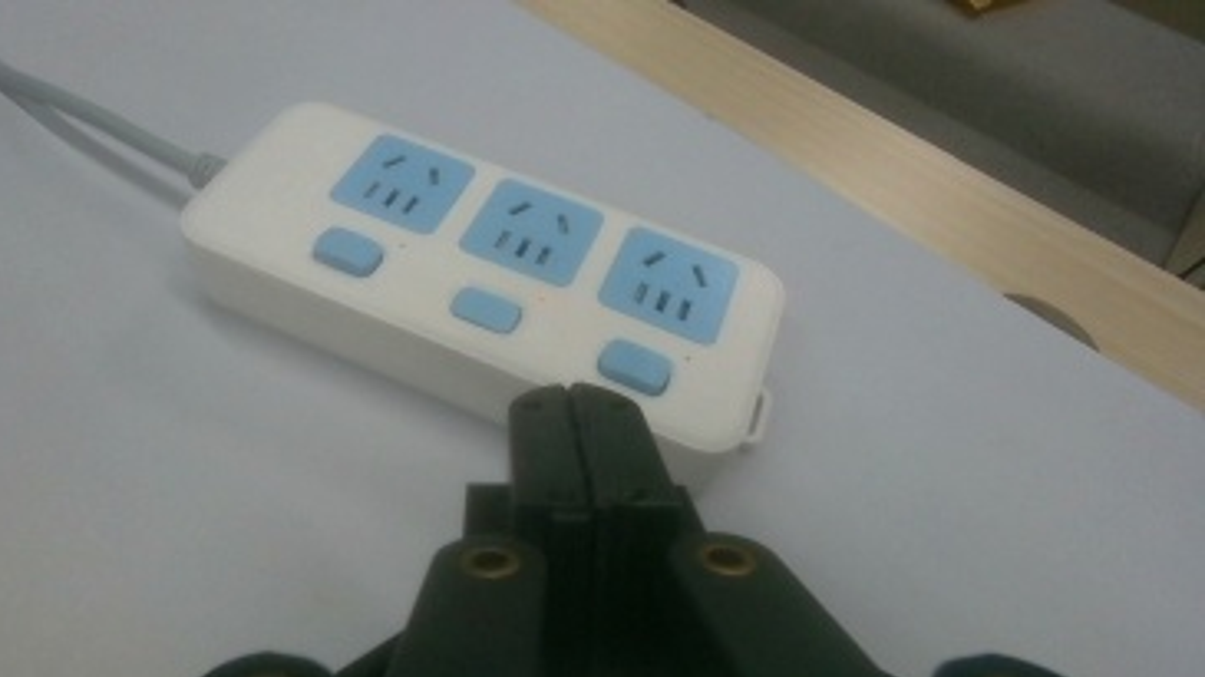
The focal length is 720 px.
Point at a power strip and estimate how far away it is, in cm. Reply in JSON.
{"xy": [483, 275], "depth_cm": 19.9}
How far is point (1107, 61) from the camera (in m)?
1.732
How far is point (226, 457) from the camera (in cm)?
19.4
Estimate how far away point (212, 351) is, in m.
0.211
